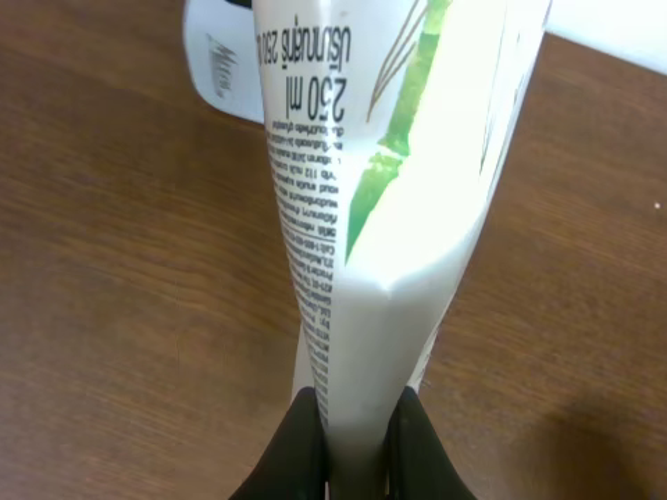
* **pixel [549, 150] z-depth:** 28.1 cm
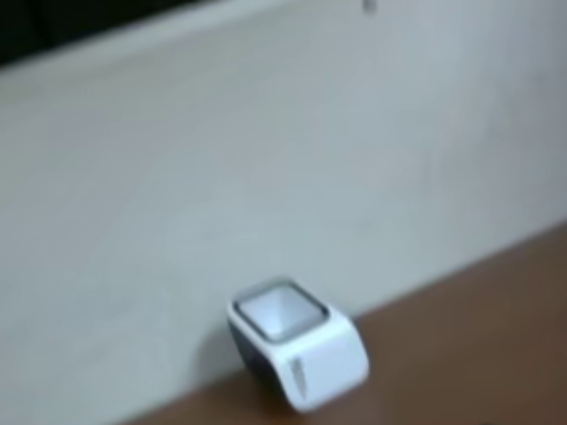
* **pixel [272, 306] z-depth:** 62.0 cm
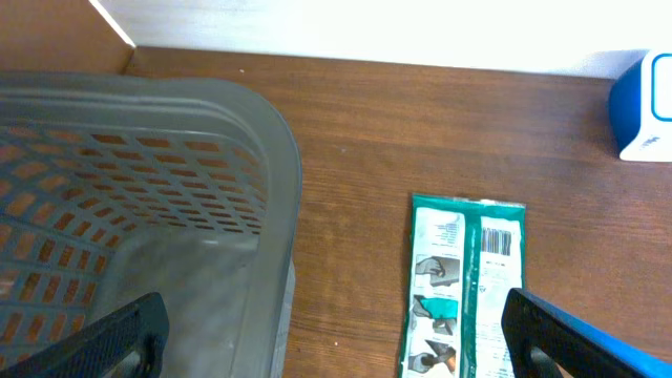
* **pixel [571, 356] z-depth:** 7.0 cm
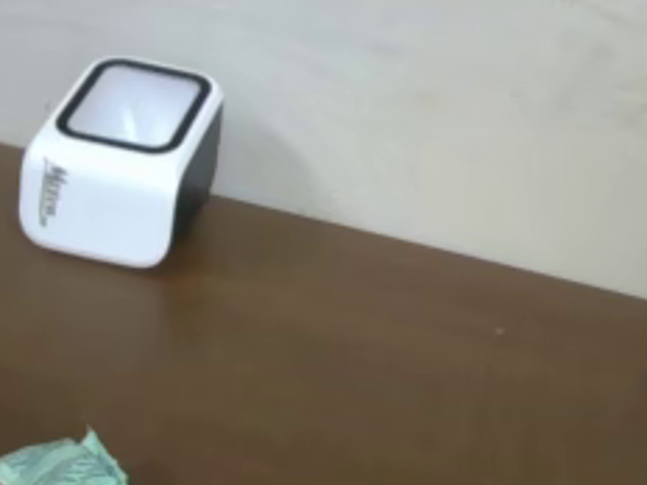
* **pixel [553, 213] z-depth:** 61.0 cm
